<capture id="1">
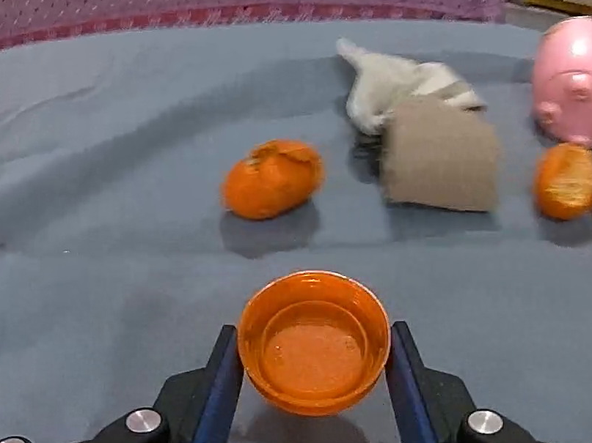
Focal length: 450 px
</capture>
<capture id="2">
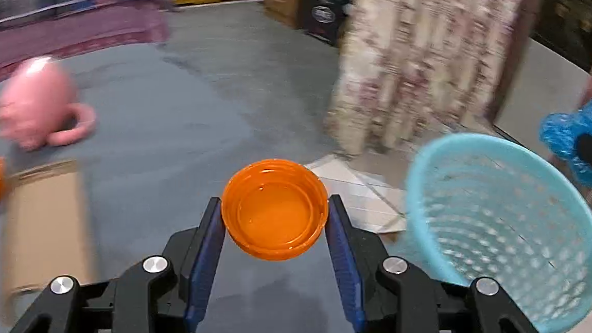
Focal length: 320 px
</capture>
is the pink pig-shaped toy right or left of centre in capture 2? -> left
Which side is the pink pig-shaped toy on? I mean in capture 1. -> right
